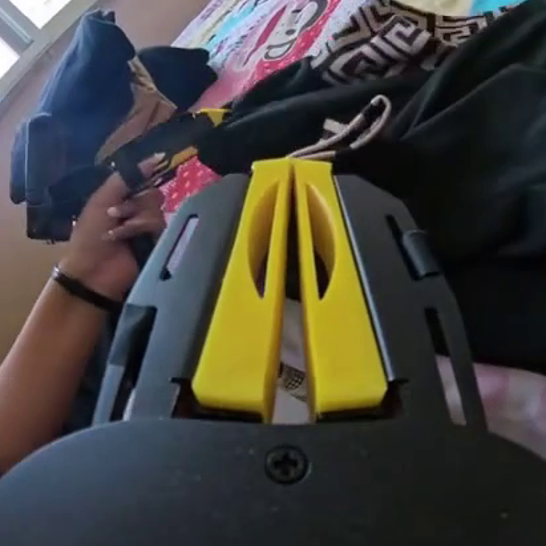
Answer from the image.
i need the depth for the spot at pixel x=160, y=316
about 7.6cm
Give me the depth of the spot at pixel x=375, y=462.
about 5.3cm
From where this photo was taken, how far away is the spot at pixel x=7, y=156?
about 104.7cm
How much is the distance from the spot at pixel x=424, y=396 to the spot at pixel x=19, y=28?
about 162.8cm
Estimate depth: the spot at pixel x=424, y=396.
about 6.4cm
